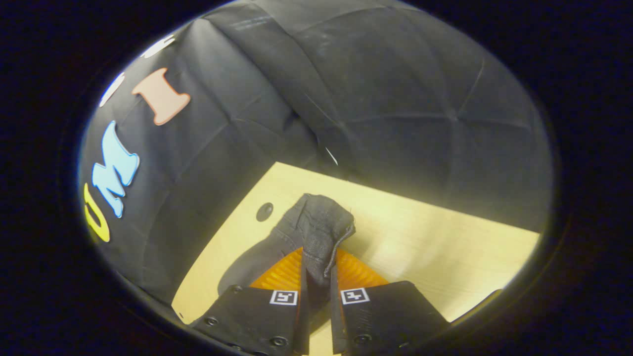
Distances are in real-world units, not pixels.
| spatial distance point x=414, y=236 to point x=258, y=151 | 574 millimeters |
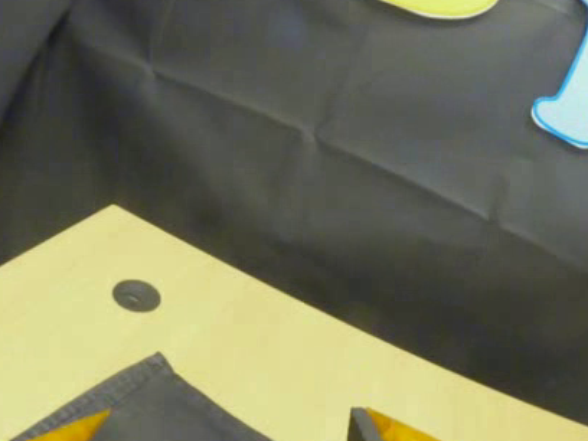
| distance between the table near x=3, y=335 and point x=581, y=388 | 878 millimeters |
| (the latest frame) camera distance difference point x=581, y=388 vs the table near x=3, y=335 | 266 millimeters |
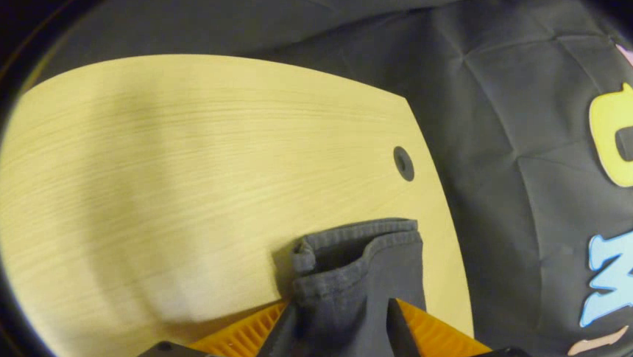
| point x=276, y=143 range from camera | 200 millimeters |
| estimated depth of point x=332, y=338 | 128 millimeters |
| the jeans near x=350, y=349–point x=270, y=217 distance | 130 millimeters |
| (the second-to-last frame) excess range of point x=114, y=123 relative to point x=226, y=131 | 129 millimeters |
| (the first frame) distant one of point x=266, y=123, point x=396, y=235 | point x=266, y=123 |
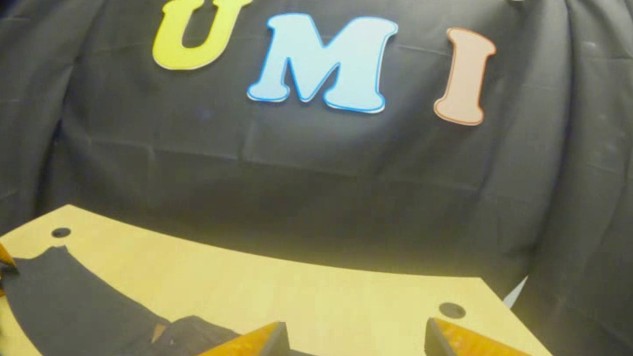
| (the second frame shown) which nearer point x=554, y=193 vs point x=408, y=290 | point x=554, y=193 |
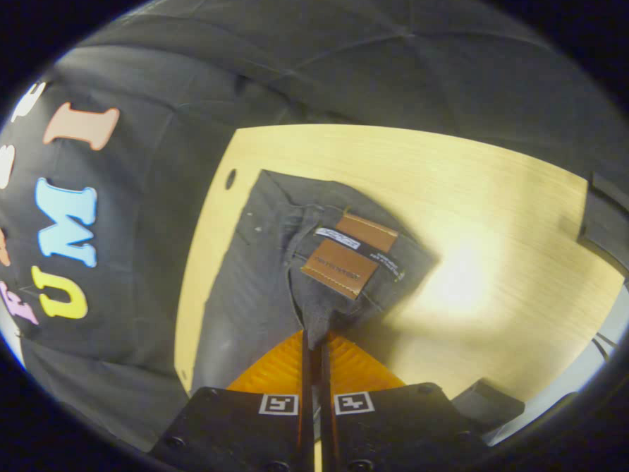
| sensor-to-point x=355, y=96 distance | 533 millimeters |
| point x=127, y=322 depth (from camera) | 749 millimeters |
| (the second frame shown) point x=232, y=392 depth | 439 millimeters |
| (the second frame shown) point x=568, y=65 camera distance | 544 millimeters |
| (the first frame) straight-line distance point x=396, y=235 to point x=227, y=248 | 397 millimeters |
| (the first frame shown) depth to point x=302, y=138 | 654 millimeters |
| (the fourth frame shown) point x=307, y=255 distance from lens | 734 millimeters |
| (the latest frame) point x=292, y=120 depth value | 776 millimeters |
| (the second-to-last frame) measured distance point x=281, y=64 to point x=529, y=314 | 1024 millimeters |
